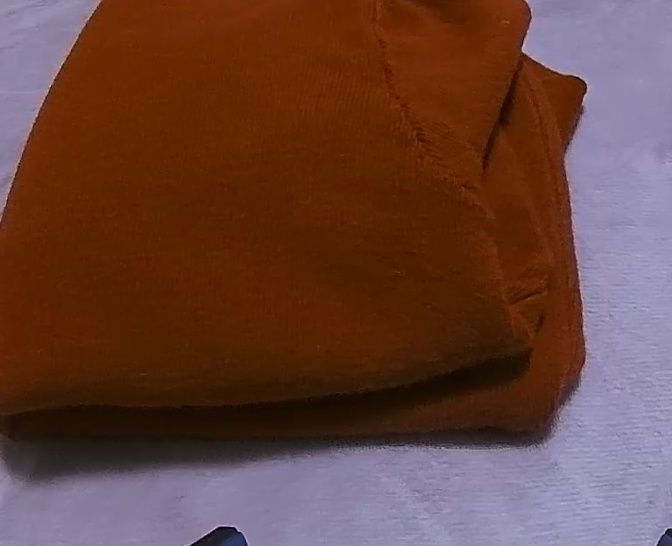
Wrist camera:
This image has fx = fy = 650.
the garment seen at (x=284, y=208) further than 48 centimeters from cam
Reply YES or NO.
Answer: NO.
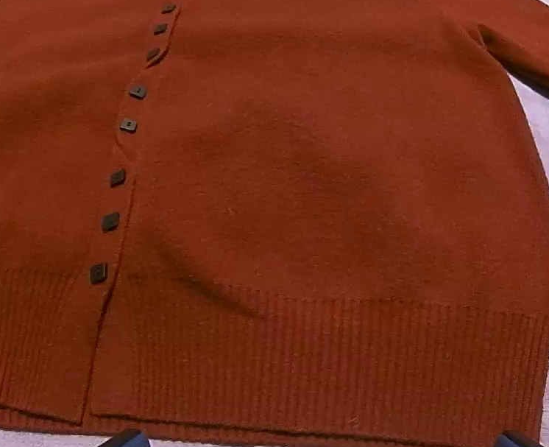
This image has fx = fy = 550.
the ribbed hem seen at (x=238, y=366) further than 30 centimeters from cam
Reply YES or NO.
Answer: NO.
